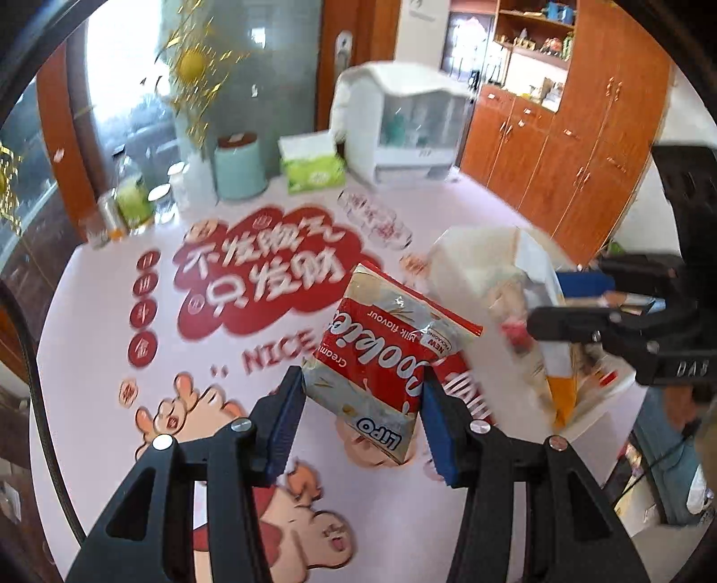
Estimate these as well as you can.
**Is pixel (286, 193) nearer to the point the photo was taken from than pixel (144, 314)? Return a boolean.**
false

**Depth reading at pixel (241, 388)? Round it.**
28 cm

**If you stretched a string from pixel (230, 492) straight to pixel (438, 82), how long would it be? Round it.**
66 cm

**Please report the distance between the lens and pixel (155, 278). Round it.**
37 cm

